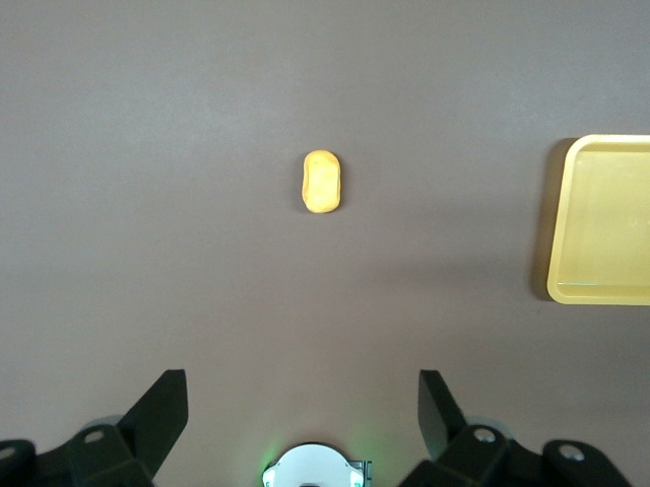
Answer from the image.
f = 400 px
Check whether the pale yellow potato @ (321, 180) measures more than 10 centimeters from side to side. no
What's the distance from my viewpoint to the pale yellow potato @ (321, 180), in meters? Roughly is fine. 0.55 meters
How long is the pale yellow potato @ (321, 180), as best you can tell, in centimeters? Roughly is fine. 9 centimeters
